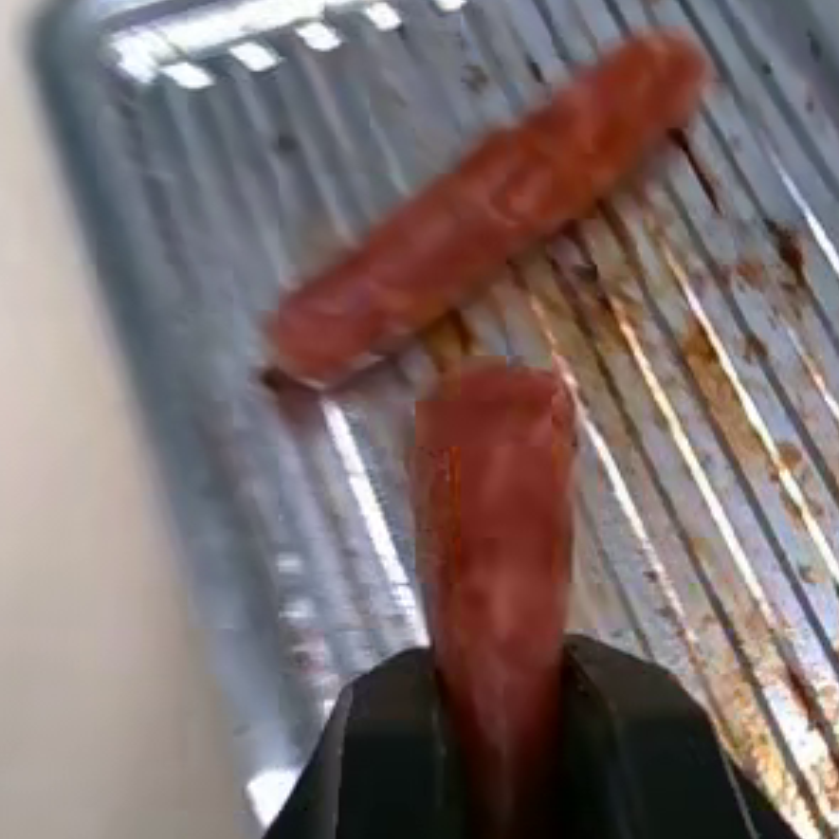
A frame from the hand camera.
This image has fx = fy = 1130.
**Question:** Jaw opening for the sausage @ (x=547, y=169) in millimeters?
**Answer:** Something like 17 mm.

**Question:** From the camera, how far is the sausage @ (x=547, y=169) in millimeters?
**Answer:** The camera is 183 mm from the sausage @ (x=547, y=169).

